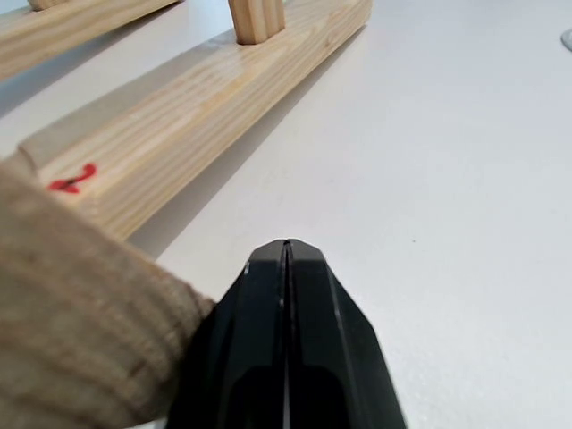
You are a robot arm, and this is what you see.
Q: Can you tell how far the point at (148,314) is from the camera? No need to be exact.
A: approx. 0.05 m
Q: I'm trying to tell which is farther from the camera, the point at (334,46) or the point at (189,305).
A: the point at (334,46)
Q: From the camera's point of view, is the point at (142,340) or the point at (147,126) farther away?
A: the point at (147,126)
Q: Which is closer: the point at (117,136), the point at (140,35)?
A: the point at (117,136)
